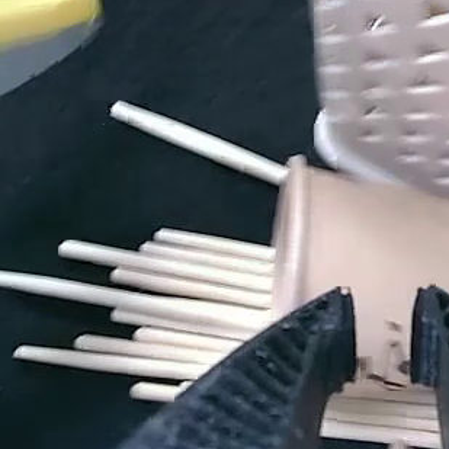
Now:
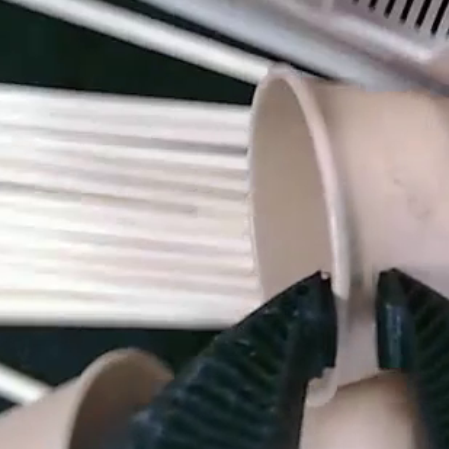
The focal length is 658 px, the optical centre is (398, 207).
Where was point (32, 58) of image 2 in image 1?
hidden
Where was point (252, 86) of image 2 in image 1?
out of view
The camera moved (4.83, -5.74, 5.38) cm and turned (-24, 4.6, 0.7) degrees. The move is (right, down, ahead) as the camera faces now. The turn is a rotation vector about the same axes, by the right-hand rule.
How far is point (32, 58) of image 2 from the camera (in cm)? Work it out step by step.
Same point in image 1: hidden, so can't triangulate
Depth by eye ≈ 17.4 cm
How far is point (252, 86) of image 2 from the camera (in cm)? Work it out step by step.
Same point in image 1: out of view, so can't triangulate
Depth by eye ≈ 18.2 cm
